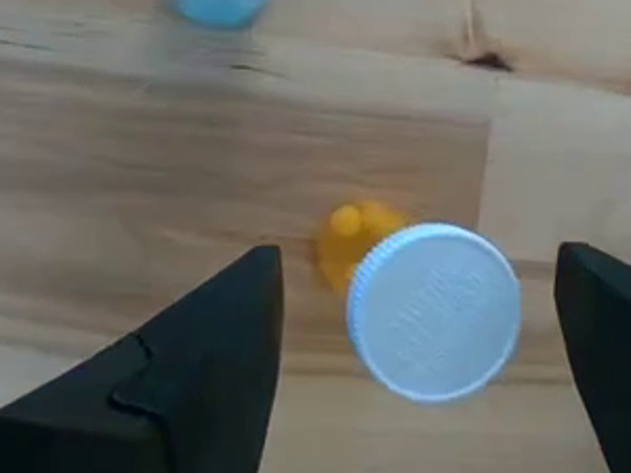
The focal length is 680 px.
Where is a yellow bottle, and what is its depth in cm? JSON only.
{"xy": [360, 225], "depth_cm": 15.7}
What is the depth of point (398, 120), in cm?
16.2
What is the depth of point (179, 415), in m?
0.061
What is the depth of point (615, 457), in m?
0.088
